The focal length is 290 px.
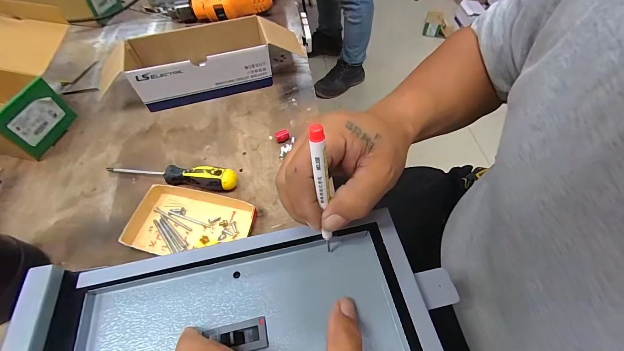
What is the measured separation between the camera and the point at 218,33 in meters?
0.504

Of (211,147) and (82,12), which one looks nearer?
(211,147)

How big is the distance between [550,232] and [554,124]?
79 millimetres

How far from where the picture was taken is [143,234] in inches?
14.58

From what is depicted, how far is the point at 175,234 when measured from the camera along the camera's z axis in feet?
1.209

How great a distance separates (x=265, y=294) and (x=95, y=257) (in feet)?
0.825

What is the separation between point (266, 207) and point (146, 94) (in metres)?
0.279

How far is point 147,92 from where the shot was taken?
0.459 metres

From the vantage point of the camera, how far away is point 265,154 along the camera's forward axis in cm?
43.7

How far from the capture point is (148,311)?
0.243 metres

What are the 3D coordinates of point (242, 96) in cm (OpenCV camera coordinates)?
(-12.4, -14.0, 50.8)

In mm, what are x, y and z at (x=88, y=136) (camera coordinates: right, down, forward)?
(-362, -63, 462)

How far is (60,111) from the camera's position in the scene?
450mm

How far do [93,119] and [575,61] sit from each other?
2.018 feet

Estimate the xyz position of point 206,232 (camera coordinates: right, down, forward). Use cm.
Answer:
(-13.6, 7.4, 36.8)

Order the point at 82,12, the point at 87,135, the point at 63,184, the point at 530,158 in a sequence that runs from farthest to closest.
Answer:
the point at 82,12 > the point at 87,135 > the point at 63,184 > the point at 530,158

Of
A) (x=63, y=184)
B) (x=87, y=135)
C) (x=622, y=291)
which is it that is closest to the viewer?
(x=622, y=291)

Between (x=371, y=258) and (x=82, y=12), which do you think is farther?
(x=82, y=12)

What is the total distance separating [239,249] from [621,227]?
0.858 ft

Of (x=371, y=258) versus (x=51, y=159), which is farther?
(x=51, y=159)

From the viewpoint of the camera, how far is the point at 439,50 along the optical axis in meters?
0.354

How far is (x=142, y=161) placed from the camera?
427 millimetres

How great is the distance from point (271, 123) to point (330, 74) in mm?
1048
